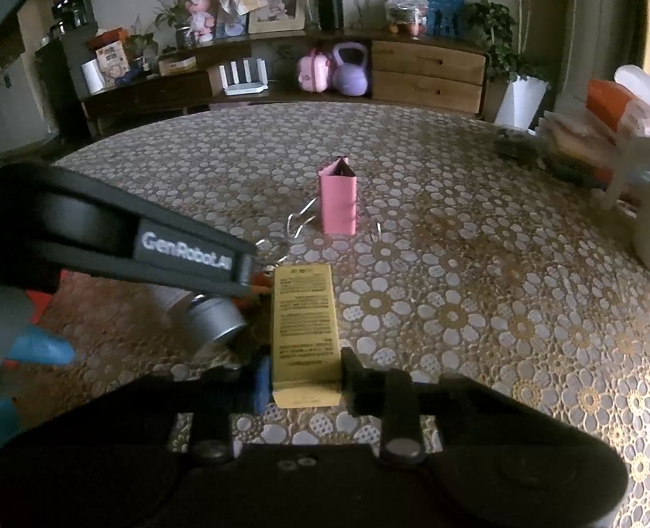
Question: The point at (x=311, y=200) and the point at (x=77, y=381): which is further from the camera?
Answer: The point at (x=311, y=200) is deeper.

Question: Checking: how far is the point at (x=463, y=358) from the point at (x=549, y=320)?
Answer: Approximately 8 cm.

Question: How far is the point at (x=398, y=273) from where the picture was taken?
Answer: I'd estimate 22 cm.

